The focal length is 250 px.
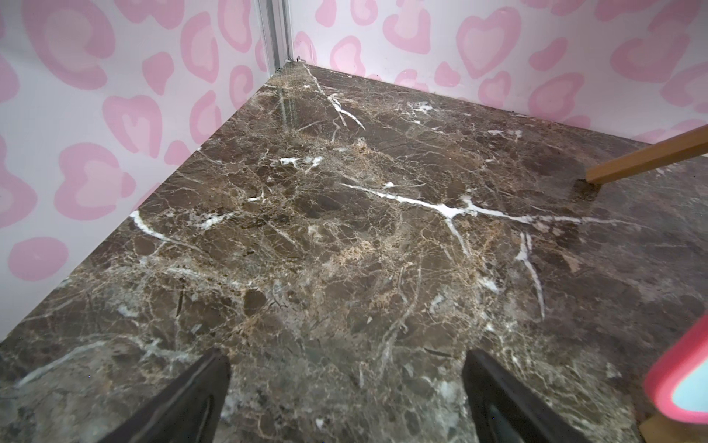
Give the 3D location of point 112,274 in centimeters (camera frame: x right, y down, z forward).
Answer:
(-16.6, 3.5, 17.6)

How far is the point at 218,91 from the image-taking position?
0.322 m

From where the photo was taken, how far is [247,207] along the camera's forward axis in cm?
21.7

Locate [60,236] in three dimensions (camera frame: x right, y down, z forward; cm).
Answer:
(-23.5, 1.2, 20.3)

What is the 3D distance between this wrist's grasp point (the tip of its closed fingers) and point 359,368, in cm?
6.6

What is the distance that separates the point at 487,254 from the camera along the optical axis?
203 millimetres

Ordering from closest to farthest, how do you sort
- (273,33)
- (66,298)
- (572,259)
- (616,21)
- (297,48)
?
1. (66,298)
2. (572,259)
3. (616,21)
4. (273,33)
5. (297,48)

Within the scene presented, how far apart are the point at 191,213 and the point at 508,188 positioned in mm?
296

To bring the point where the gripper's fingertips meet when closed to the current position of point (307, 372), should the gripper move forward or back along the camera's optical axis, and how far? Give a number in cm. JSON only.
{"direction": "forward", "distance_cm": 5.3}

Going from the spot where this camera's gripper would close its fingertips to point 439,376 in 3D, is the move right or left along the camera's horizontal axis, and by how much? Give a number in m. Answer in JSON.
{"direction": "right", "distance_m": 0.057}

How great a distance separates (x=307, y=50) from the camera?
0.389 metres

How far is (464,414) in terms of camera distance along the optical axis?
0.141 meters

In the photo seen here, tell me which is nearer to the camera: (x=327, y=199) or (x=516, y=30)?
(x=327, y=199)

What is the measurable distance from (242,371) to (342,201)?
0.141 m

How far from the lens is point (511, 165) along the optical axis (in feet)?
0.880

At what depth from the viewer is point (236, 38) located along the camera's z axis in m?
0.324

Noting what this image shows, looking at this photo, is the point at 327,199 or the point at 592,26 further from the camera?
the point at 592,26

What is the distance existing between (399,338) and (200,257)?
15.4cm

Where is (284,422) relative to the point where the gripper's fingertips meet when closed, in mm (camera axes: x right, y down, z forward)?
(-34, 52, 39)

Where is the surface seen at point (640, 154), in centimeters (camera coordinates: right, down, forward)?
(25.9, -5.5, 21.8)

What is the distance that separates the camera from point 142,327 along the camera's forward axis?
15.7 centimetres

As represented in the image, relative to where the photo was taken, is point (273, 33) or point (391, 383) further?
point (273, 33)

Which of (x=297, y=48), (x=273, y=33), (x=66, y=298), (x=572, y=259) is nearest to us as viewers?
(x=66, y=298)

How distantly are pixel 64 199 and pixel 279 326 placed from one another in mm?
206

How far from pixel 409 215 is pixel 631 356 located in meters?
0.170

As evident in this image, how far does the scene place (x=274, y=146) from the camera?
267 mm

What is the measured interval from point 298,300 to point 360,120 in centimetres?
21.6
